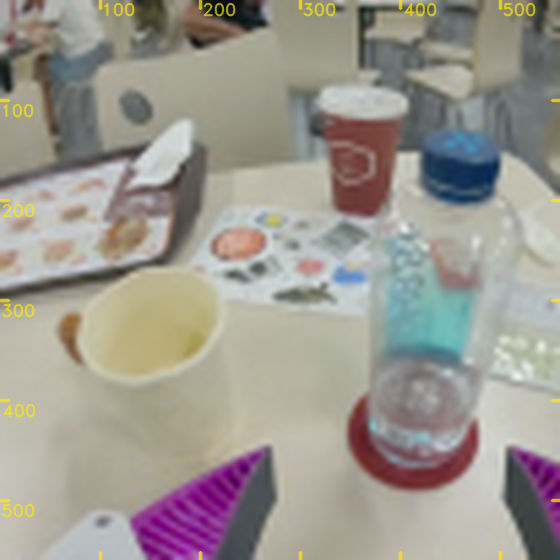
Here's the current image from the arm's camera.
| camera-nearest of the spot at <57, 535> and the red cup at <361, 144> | the spot at <57, 535> |
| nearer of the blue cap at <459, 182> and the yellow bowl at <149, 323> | the blue cap |
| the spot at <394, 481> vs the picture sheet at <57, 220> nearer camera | the spot at <394, 481> |
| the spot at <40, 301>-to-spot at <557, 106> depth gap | 63.3cm |
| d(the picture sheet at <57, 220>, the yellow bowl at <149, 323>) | 32.9cm |
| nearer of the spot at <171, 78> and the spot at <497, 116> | the spot at <171, 78> |
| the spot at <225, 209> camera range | 53.6cm |
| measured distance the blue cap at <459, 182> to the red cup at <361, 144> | 29.4cm |
